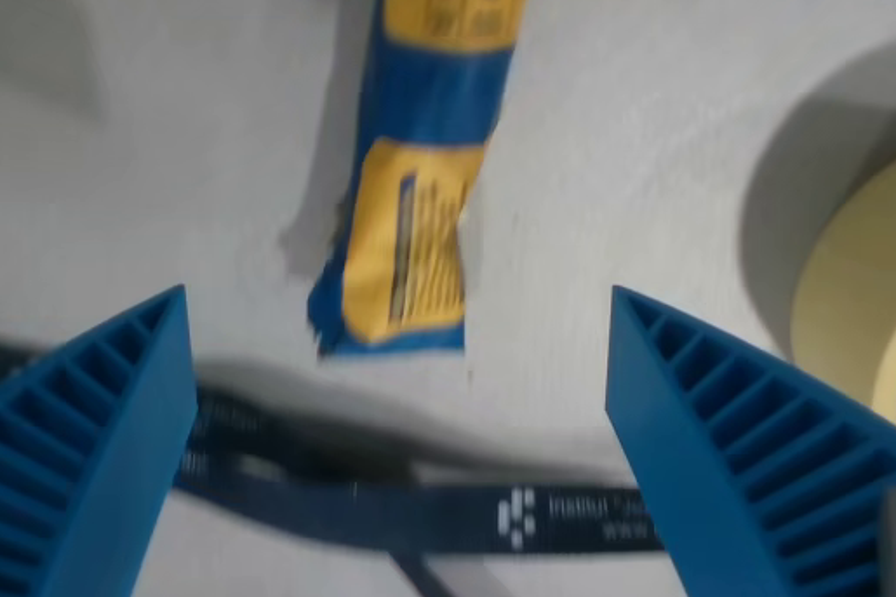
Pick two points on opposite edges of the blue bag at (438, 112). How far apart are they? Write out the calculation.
Physical span ≈ 3.0 cm
Edges: (361, 98), (493, 123)
Span in the image = √((493 - 361)² + (123 - 98)²) = 134 px
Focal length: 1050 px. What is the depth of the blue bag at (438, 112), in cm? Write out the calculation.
Depth = focal length · physical span / span in the image = 1050 · 3.0 / 134 = 23.5 cm
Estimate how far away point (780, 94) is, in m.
0.262
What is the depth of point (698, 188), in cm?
27.0
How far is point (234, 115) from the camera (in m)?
0.260
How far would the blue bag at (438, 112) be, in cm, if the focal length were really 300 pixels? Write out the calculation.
Depth = focal length · physical span / span in the image = 300 · 3.0 / 134 = 6.7 cm
